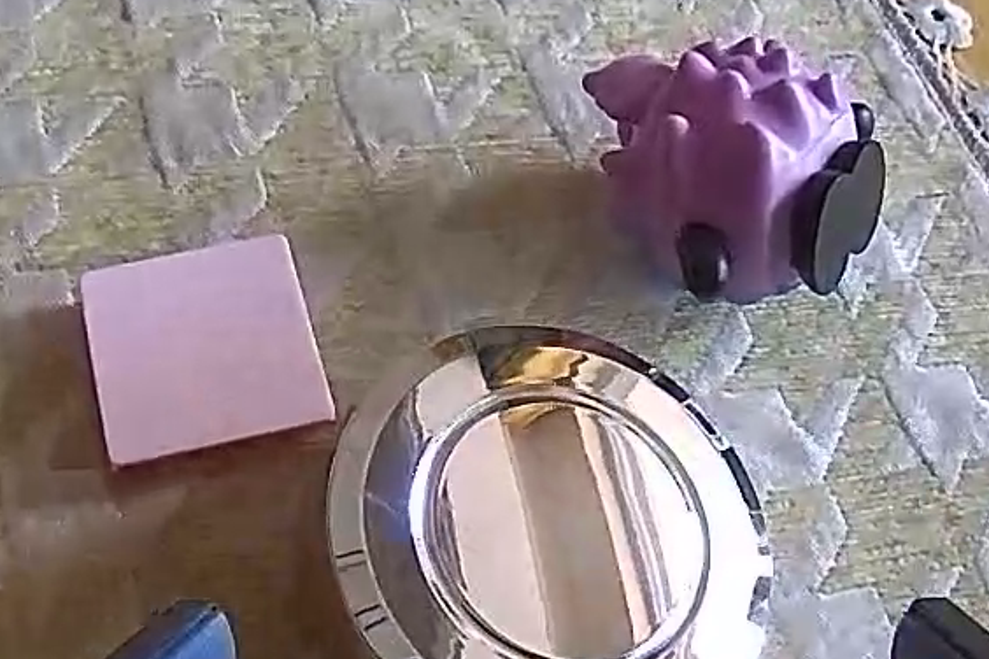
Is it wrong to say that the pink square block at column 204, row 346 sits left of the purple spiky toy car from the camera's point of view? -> no
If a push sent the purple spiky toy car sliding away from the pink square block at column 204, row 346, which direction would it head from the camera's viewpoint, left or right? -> right
